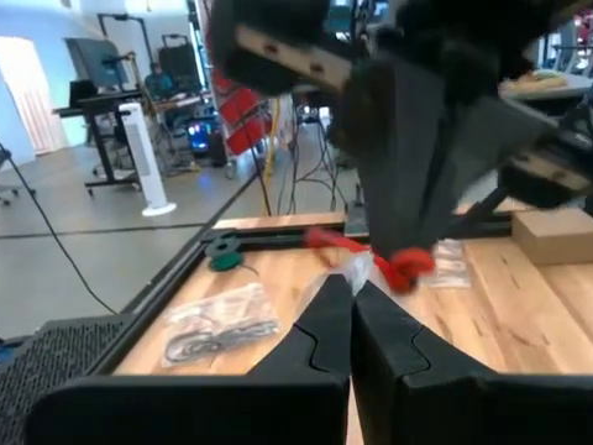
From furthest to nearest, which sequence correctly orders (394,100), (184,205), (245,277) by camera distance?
(184,205), (245,277), (394,100)

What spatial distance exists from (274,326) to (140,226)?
9.883 feet

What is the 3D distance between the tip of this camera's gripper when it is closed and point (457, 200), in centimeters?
6.6

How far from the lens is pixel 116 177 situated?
4.29 meters

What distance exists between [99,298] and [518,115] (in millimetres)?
2480

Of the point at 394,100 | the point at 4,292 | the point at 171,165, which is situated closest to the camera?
the point at 394,100

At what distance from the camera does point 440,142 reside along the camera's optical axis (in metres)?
0.15

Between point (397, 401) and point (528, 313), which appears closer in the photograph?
point (397, 401)

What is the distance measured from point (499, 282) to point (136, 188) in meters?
4.43

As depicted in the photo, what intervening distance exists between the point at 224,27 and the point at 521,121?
12.5 cm

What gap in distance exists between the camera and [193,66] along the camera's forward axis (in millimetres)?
4725

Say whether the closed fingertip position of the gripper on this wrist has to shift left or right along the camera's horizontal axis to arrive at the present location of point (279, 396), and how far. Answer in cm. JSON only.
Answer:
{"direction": "left", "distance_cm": 1.6}

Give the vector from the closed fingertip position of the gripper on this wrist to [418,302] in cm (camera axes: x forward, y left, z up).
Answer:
(45.5, -15.9, -9.4)

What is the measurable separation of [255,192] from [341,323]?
3.69 m

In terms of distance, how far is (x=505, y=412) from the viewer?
35 mm

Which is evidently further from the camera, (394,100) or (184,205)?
(184,205)

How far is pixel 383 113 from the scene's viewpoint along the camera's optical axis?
0.518 ft

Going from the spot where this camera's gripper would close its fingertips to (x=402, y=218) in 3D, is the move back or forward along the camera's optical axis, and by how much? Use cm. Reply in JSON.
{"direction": "forward", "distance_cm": 3.1}

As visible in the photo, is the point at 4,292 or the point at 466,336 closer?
the point at 466,336

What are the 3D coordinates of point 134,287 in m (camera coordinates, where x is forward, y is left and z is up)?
(2.355, 0.941, -0.377)

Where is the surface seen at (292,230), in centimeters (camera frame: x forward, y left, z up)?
(83.8, 0.8, -1.7)

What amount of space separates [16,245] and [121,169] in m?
1.29

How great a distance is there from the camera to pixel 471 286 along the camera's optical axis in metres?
0.58

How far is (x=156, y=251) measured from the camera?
110.00 inches

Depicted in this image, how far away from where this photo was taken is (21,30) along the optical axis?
4.77 meters

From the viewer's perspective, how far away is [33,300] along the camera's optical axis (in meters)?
2.40

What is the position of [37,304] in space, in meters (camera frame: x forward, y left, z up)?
(2.338, 1.485, -0.473)
